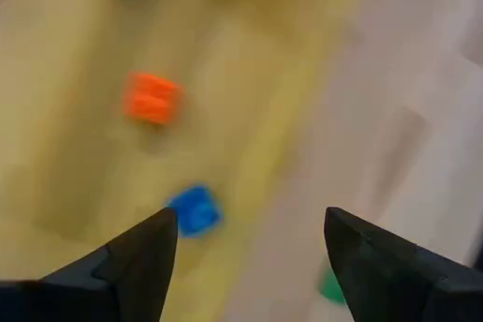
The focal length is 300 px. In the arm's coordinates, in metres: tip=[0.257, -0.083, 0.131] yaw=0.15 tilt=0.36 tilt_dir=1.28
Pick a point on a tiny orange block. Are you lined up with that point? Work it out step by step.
Tiny orange block: pixel (151, 100)
Spot straight below the gripper: (211, 189)
Error right in the image ≈ -0.047 m
Error up in the image ≈ 0.067 m
Image right, in the arm's axes = (cos(yaw), sin(yaw)) = (cos(0.15), sin(0.15)) = (0.989, 0.149)
Image up, in the arm's axes = (-sin(yaw), cos(yaw)) = (-0.149, 0.989)
Move = error right * image right + error up * image up = -0.047 * (0.989, 0.149) + 0.067 * (-0.149, 0.989) = (-0.056, 0.059) m
New position = tip + move = (0.257, -0.083) + (-0.056, 0.059) = (0.201, -0.024) m
Length of the move = sqrt((-0.056)^2 + 0.059^2) = 0.081 m
Lined up (within 0.02 m)? 0.081 >= 0.02, so no
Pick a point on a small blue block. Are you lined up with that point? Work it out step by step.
Small blue block: pixel (194, 204)
Spot straight below the gripper: (211, 189)
Error right in the image ≈ -0.016 m
Error up in the image ≈ -0.010 m
Image right, in the arm's axes = (cos(yaw), sin(yaw)) = (cos(0.15), sin(0.15)) = (0.989, 0.149)
Image up, in the arm's axes = (-sin(yaw), cos(yaw)) = (-0.149, 0.989)
Move = error right * image right + error up * image up = -0.016 * (0.989, 0.149) + (-0.010) * (-0.149, 0.989) = (-0.014, -0.012) m
New position = tip + move = (0.257, -0.083) + (-0.014, -0.012) = (0.243, -0.095) m
Length of the move = sqrt((-0.014)^2 + (-0.012)^2) = 0.018 m
Lined up (within 0.02 m)? 0.018 < 0.02, so yes
